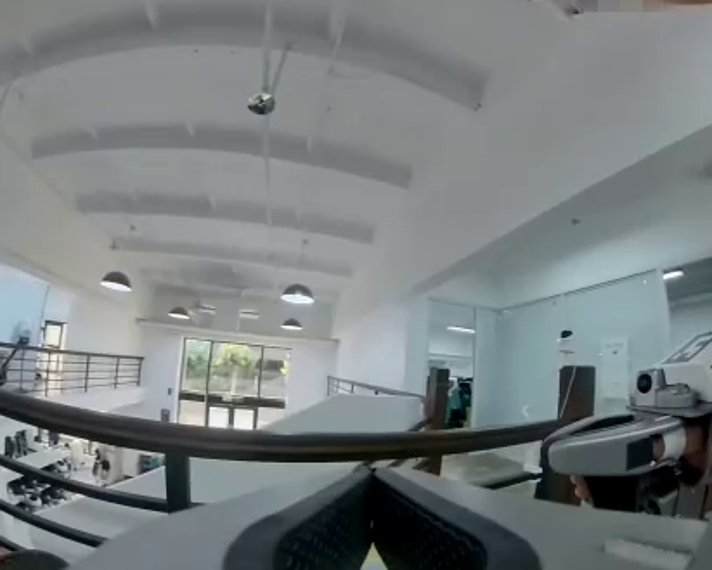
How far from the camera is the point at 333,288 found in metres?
6.844

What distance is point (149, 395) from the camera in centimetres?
538.0

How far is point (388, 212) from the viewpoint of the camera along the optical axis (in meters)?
4.372

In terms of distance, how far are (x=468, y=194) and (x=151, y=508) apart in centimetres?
270.5

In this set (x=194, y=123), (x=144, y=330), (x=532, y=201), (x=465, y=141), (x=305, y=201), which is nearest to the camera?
(x=532, y=201)

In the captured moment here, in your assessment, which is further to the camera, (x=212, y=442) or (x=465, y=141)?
(x=465, y=141)

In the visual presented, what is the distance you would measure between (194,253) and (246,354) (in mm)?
2604

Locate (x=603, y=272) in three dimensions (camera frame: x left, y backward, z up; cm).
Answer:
(-296.9, -245.5, 28.4)

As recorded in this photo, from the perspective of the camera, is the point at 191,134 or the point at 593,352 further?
the point at 191,134

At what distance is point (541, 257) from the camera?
318.5 centimetres

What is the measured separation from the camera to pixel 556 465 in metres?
0.125

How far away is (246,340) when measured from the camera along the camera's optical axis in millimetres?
5993

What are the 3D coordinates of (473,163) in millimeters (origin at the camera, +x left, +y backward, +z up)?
(-1018, -2162, 1107)

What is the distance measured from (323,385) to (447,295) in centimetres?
387.7

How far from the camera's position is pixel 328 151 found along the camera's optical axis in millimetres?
3334

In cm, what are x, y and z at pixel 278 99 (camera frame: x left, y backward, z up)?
(83.0, -256.6, 201.5)

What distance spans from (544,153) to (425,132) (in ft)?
5.892

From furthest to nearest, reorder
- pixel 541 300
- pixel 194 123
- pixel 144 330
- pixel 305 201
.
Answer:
pixel 144 330, pixel 305 201, pixel 541 300, pixel 194 123

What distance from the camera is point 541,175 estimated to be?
141.9 cm

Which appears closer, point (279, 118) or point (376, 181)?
point (279, 118)

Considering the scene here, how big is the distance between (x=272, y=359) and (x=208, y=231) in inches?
128.28

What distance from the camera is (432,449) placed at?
0.682 meters

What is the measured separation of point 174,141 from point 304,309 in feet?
16.007
